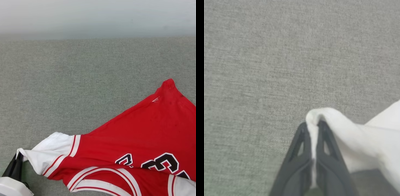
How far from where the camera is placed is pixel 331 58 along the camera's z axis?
16.4 centimetres

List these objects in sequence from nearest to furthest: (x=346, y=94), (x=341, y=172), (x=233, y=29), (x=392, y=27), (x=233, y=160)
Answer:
(x=341, y=172), (x=233, y=160), (x=346, y=94), (x=233, y=29), (x=392, y=27)

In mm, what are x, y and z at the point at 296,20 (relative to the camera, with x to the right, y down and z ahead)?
(-5, -69, 192)

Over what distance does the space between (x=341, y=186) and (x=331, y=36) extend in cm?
14.2

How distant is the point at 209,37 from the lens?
6.43 inches

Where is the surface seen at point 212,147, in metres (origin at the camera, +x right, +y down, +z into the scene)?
(-0.046, 0.025, 0.111)

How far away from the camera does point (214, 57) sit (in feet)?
0.493

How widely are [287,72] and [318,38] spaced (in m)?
0.049

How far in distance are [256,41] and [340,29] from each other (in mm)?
75

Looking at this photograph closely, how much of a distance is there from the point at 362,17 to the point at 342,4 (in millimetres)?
28

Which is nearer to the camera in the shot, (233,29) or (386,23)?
(233,29)

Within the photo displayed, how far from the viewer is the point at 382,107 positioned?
0.140m

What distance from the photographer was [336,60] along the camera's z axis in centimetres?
16.2

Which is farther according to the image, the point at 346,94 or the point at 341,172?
the point at 346,94

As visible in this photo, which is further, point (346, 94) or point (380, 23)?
point (380, 23)

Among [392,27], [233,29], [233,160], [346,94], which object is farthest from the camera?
[392,27]

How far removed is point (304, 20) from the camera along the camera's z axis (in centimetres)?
19.3

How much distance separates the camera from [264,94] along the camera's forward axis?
0.135 metres

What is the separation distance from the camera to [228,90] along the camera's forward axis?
0.134 m

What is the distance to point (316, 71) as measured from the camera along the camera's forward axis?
0.501ft

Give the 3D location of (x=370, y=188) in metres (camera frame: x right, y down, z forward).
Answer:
(0.037, 0.049, 0.108)

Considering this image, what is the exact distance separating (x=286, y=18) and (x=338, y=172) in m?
0.156

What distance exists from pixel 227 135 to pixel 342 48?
0.362ft
